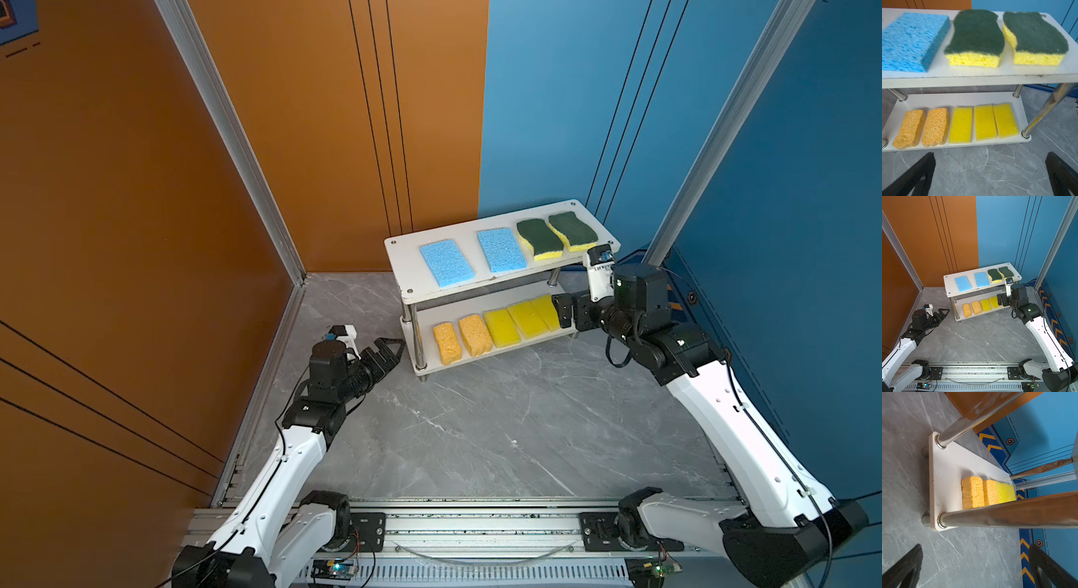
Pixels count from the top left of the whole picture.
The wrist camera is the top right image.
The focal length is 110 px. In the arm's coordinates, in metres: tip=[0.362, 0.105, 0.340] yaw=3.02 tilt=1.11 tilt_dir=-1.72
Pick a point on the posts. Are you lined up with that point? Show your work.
Posts: pixel (1041, 112)
Going straight down, the gripper lands at: (986, 176)
Offset right in the picture ~ 0.119 m
Offset up in the picture ~ 0.102 m
Picture right, in the arm's axes = (cos(yaw), sin(yaw)) = (cos(3.02), sin(3.02)) = (-0.993, 0.121)
Picture up, in the arm's axes = (-sin(yaw), cos(yaw)) = (-0.121, -0.993)
Move = offset right * picture right + offset up * picture up = 0.119 * (-0.993, 0.121) + 0.102 * (-0.121, -0.993) = (-0.131, -0.087) m
Goal = tip + move = (0.362, 0.105) + (-0.131, -0.087) = (0.231, 0.018) m
Distance to move = sqrt((-0.131)**2 + (-0.087)**2) = 0.157 m
Lined up (within 0.02 m)? 0.157 >= 0.02, so no
